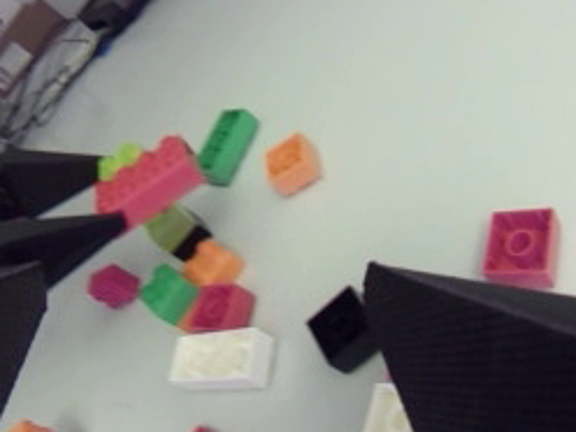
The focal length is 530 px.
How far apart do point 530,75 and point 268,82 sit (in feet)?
0.825

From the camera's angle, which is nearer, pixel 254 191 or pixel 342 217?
pixel 342 217

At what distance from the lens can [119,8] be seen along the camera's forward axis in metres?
0.881

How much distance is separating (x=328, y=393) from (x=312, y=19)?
35.2 cm

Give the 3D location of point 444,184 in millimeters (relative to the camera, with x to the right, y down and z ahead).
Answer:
(90, -16, 294)

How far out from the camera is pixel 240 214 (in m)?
0.399

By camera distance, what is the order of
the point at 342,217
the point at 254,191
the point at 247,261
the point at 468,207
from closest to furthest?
1. the point at 468,207
2. the point at 342,217
3. the point at 247,261
4. the point at 254,191

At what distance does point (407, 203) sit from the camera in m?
0.305

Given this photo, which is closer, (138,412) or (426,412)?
(426,412)

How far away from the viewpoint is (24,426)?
12.44 inches

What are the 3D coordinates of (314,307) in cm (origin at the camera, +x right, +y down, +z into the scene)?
(1.6, 5.4, 30.9)

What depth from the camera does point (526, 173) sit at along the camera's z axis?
0.261 meters

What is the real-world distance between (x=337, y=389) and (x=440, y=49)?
23.4 centimetres

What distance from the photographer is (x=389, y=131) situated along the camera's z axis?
0.344 meters

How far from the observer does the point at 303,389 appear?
0.282 metres

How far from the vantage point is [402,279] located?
99 mm

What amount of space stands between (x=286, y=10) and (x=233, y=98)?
11.7cm

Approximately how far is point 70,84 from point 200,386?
816mm

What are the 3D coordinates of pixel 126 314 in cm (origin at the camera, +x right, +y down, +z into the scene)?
(-13.2, 8.5, 42.3)

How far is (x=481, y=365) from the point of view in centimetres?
7.4

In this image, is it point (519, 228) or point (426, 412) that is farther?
point (519, 228)

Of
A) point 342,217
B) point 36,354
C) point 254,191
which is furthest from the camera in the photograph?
point 36,354

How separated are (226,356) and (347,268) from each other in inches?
3.43
